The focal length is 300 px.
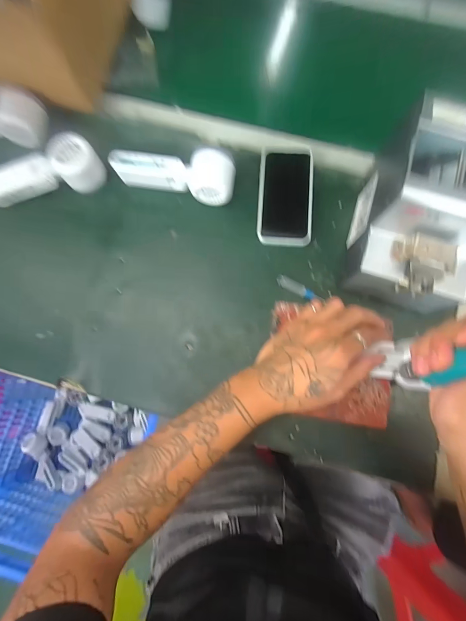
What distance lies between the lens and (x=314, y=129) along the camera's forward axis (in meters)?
0.671

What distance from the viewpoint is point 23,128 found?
0.431 metres

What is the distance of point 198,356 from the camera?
0.407 meters

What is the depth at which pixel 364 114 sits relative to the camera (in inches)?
24.50

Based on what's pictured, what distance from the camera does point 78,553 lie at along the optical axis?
0.884 feet

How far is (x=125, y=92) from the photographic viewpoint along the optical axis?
47.7cm

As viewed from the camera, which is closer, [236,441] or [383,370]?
[236,441]

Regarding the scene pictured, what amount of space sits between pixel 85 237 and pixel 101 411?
0.791m

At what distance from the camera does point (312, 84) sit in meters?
0.624

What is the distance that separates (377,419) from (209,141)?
0.444 m

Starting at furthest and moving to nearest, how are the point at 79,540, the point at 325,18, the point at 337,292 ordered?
the point at 325,18 > the point at 337,292 > the point at 79,540

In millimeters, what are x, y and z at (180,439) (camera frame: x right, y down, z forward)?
(-54, 131, 306)

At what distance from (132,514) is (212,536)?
21.7 centimetres

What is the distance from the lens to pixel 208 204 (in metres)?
0.431

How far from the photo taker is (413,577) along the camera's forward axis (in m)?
0.863

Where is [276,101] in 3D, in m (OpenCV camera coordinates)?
(0.094, -0.456, 0.657)

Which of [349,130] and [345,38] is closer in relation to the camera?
[345,38]

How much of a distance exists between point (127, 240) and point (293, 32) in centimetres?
53.4

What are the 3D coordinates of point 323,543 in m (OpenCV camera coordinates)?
(0.122, 0.314, 0.406)

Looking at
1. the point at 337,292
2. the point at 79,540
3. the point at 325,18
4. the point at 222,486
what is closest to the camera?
the point at 79,540

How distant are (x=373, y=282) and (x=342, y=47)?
1.645ft

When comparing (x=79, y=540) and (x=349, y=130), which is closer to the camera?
(x=79, y=540)

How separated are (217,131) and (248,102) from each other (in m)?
0.279
